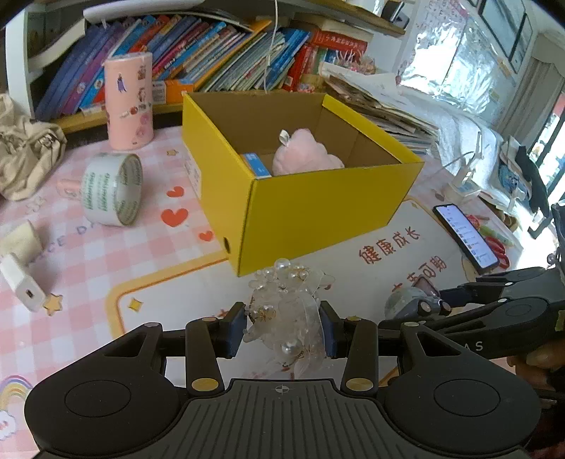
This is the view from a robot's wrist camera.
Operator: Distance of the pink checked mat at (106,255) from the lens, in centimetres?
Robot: 24.4 centimetres.
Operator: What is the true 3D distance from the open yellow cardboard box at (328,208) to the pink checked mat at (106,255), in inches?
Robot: 9.6 inches.
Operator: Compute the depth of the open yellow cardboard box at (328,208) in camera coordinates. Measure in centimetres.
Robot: 25.7 centimetres.
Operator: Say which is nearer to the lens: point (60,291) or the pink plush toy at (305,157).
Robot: Point (60,291).
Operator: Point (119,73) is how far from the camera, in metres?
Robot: 0.279 metres.
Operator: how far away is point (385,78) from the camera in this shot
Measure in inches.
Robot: 25.5 inches.
